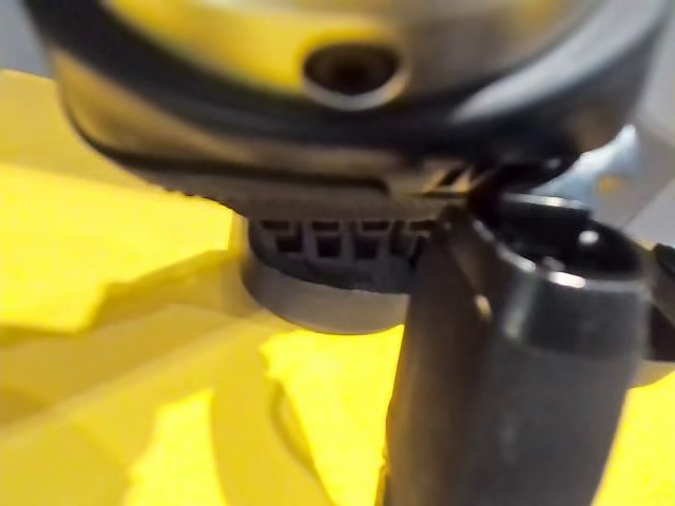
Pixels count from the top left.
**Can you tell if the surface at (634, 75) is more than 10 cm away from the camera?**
no

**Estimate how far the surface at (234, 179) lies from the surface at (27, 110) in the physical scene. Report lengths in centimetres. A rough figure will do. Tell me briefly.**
About 36 cm.

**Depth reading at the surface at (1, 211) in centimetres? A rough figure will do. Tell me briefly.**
Roughly 19 cm from the viewpoint.

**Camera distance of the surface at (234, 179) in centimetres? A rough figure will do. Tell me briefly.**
Looks like 6 cm.

